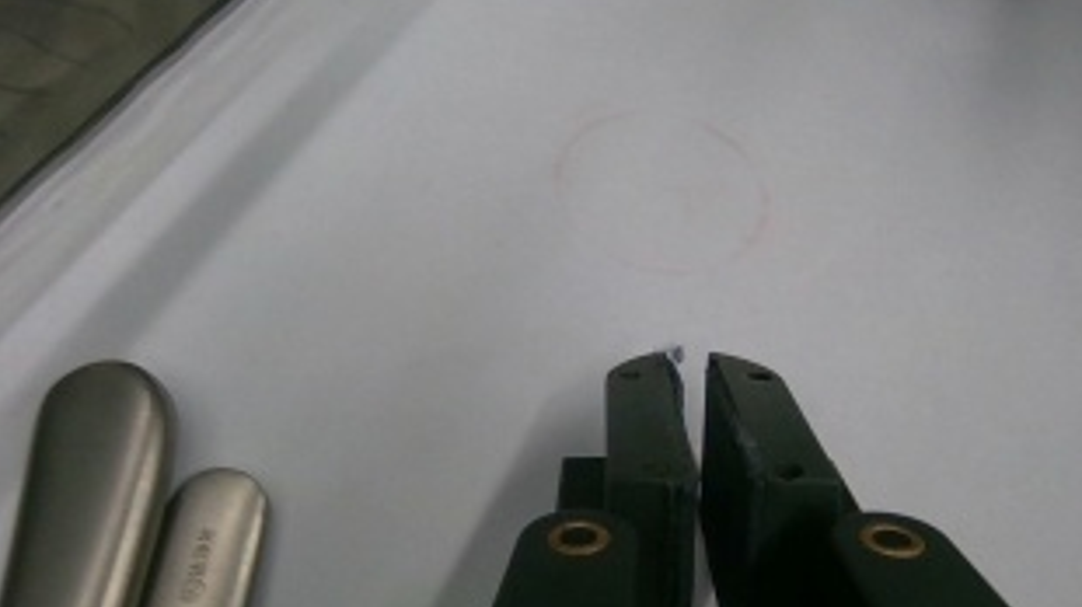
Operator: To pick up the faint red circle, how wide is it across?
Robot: It measures about 3.8 centimeters.
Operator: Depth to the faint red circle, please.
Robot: Around 14.1 centimeters.
